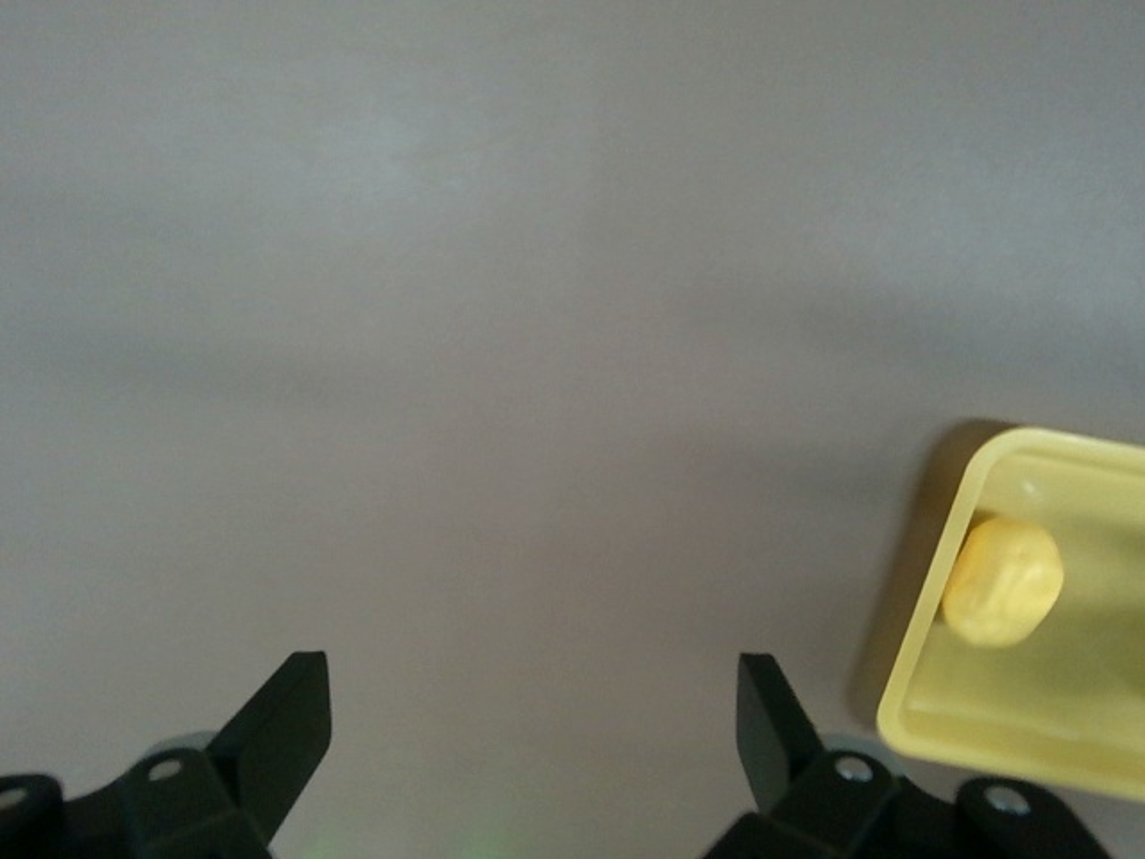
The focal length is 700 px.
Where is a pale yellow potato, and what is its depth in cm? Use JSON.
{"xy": [1008, 577], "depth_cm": 44.5}
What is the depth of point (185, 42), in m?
0.449
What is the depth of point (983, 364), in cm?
45.6
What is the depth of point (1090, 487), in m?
0.469
